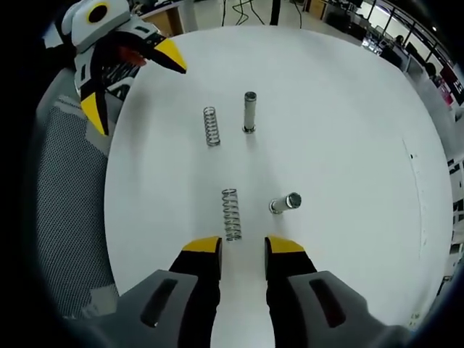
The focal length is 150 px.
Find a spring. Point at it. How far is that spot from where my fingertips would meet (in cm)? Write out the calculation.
Where the fingertips would meet: pixel (242, 240), depth ≈ 12.5 cm
Spring: pixel (230, 214), depth ≈ 15.3 cm
Ahead = object depth - fingertip depth = 15.3 - 12.5 = 2.8 cm
Right of the fingertips ≈ -1.1 cm
Down from the fingertips ≈ -1.7 cm
Distance = √(ahead² + right² + down²) = √(2.8² + (-1.1)² + (-1.7)²) = 3.5 cm
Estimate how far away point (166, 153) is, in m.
0.177
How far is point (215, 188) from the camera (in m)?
0.162
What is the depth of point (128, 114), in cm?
20.6
